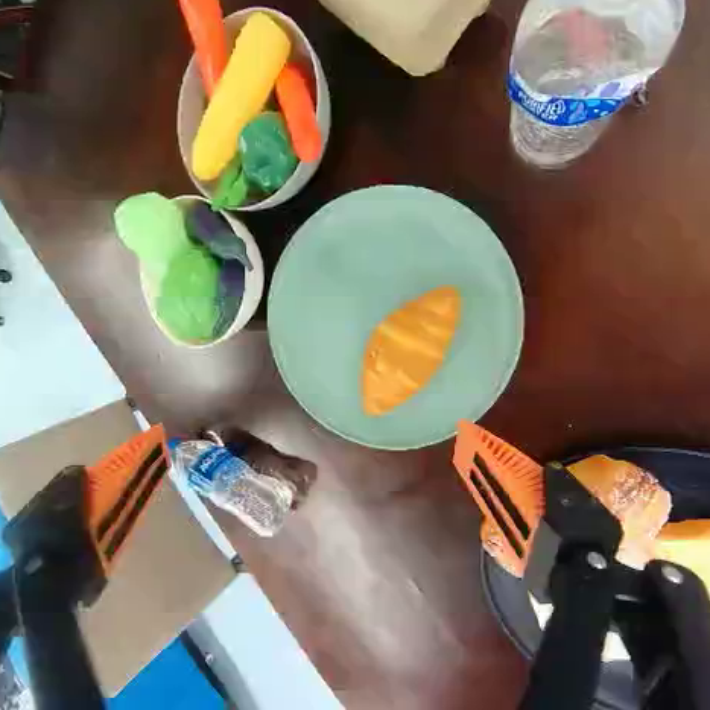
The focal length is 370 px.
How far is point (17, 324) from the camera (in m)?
2.169
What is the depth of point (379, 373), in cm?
34.0
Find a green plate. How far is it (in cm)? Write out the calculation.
Location: (382, 245)
Opposite edges: (288, 384), (504, 247)
Size in pixels = √((504 - 288)² + (384 - 247)²) = 256 px
True size ≈ 25.1 cm
Distance from the camera = focal length · true size / size in pixels = 370 · 25.1 / 256 = 36.3 cm
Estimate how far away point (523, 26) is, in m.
0.168
